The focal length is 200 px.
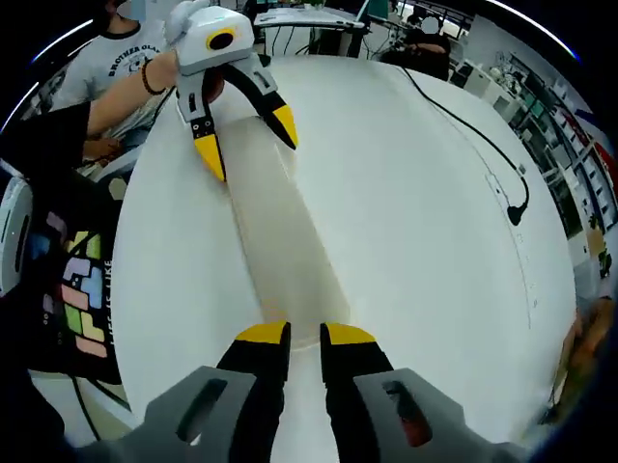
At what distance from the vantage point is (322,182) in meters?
0.206

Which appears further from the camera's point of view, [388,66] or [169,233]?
[388,66]

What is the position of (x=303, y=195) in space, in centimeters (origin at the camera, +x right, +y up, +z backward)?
(-0.3, 3.5, -19.8)

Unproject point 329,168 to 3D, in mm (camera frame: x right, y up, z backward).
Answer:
(25, 68, -215)

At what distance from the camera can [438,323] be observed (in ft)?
0.503

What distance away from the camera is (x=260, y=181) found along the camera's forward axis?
185 mm

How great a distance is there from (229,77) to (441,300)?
33.0 centimetres

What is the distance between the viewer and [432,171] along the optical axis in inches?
9.09

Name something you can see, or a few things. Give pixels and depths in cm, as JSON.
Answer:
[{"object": "case", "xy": [285, 260], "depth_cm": 16.0}]

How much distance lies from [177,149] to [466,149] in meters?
0.479

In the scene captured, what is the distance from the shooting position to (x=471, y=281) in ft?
0.563

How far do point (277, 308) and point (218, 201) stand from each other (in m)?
0.120

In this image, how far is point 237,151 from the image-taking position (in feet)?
0.637

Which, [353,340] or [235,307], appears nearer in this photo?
[353,340]

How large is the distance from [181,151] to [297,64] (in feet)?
1.111

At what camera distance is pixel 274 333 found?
0.090m

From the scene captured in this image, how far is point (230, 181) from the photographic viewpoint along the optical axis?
183 mm
